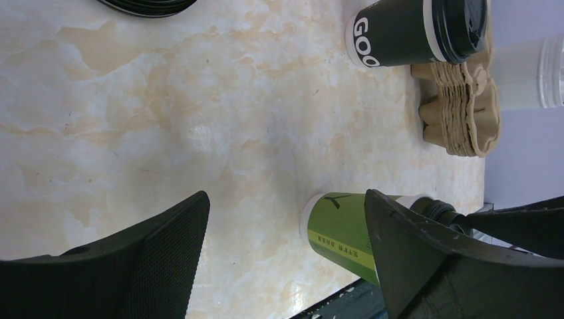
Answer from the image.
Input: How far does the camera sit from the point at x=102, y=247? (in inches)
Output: 3.0 in
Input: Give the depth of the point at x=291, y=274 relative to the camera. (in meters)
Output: 0.290 m
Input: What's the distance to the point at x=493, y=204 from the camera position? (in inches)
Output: 29.3 in
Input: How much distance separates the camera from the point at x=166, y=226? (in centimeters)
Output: 9.7 cm
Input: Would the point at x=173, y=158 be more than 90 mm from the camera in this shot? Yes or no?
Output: yes
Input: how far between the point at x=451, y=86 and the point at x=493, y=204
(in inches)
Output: 20.6 in
